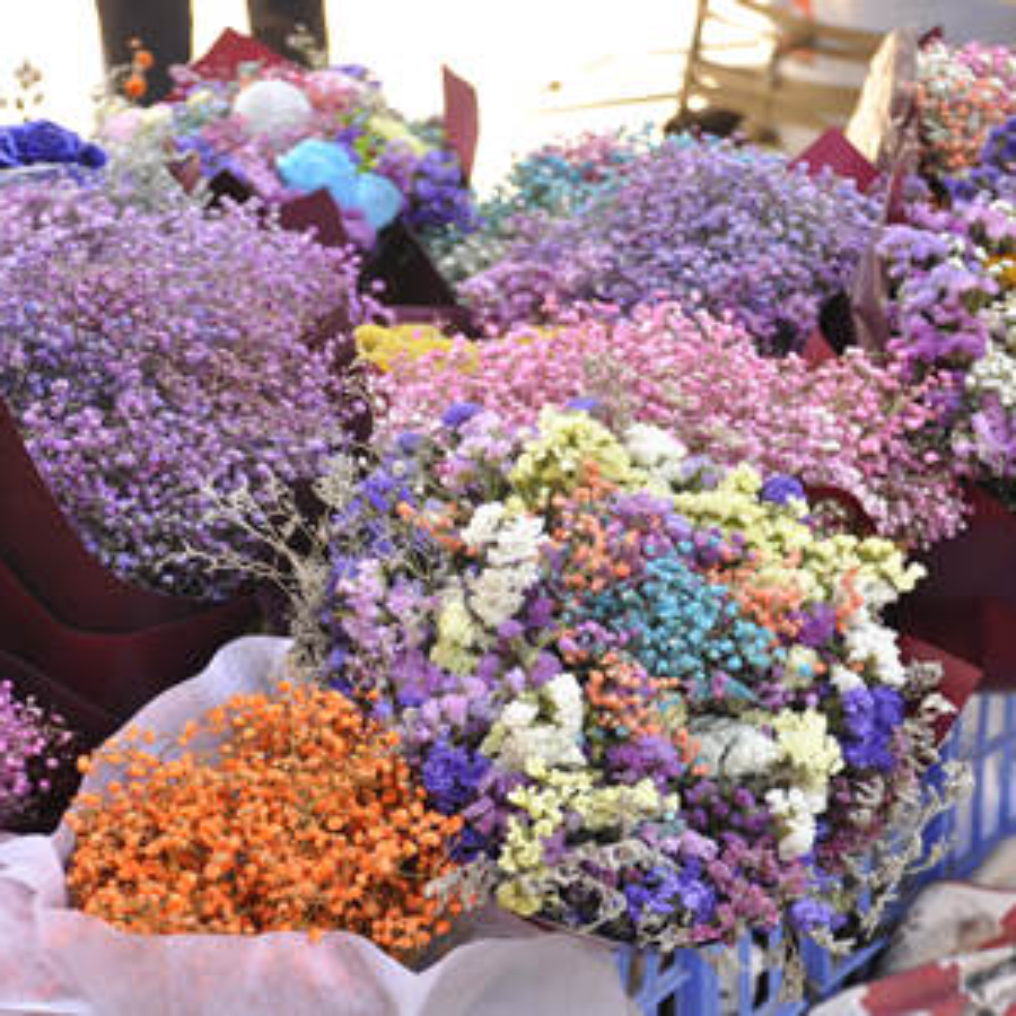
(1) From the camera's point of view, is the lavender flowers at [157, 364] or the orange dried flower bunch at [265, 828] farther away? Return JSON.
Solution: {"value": "lavender flowers"}
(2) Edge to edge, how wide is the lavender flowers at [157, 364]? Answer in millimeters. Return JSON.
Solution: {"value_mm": 231}
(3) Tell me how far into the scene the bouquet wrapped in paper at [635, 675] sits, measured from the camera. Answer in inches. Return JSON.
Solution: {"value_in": 48.6}
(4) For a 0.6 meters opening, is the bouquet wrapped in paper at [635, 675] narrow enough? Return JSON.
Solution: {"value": true}
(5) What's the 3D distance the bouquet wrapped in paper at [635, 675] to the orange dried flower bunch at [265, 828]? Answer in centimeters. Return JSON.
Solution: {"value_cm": 19.5}
